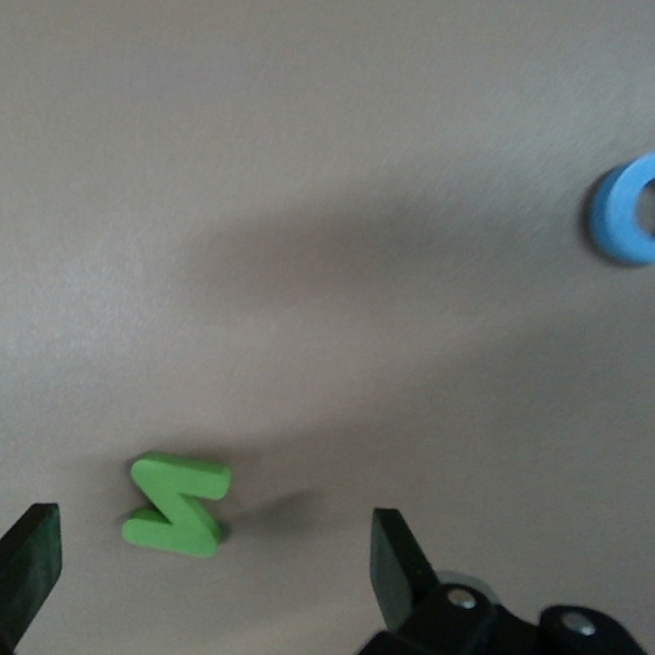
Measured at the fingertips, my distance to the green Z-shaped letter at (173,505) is 17 millimetres.
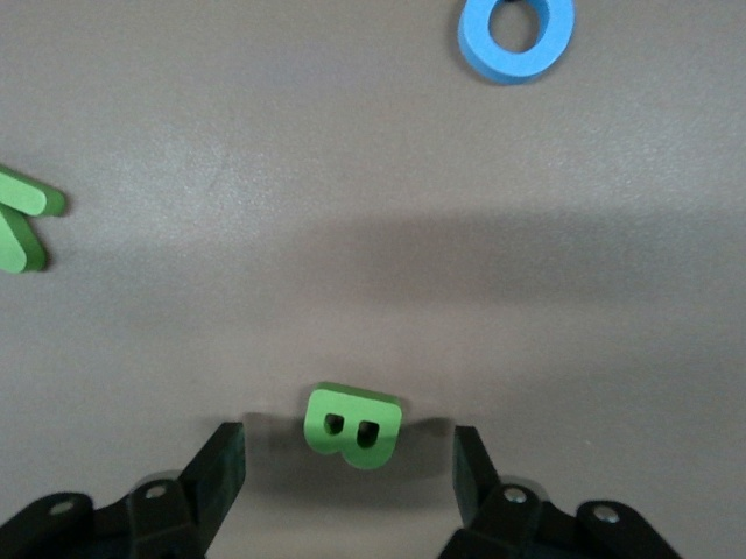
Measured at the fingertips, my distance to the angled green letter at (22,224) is 135 millimetres.
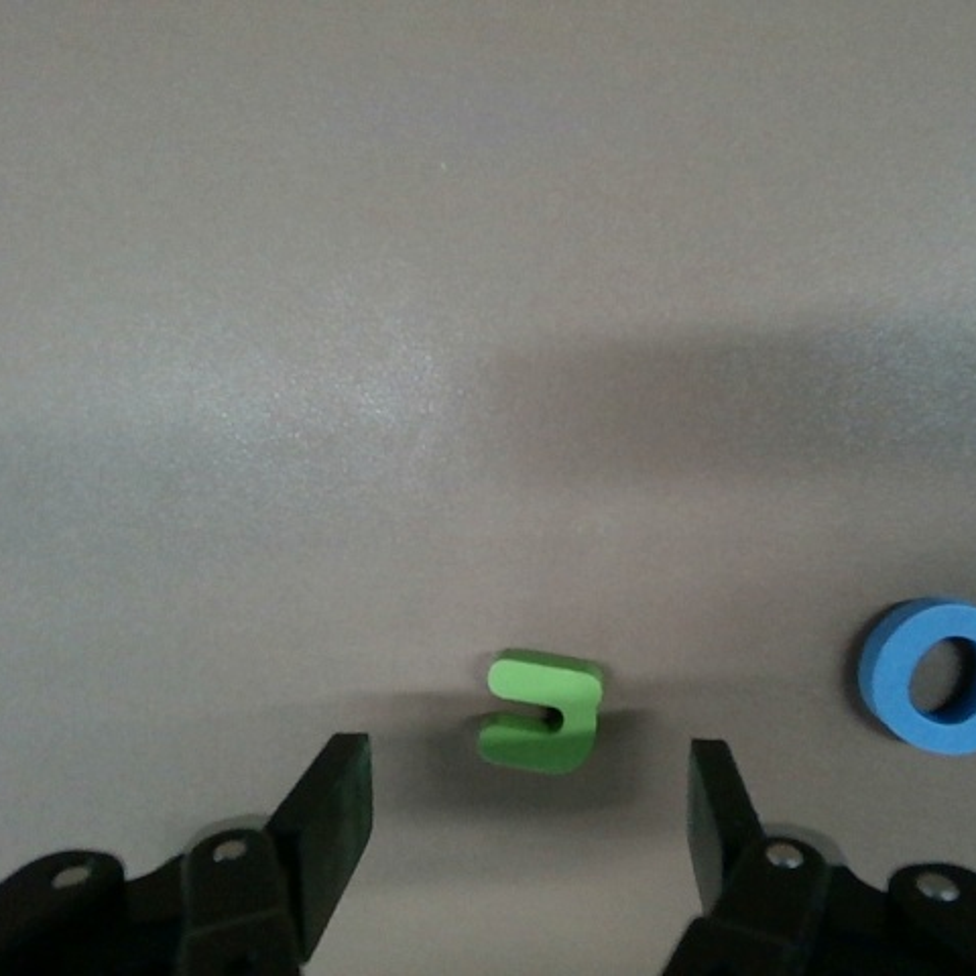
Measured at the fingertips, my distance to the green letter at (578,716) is 20 millimetres.
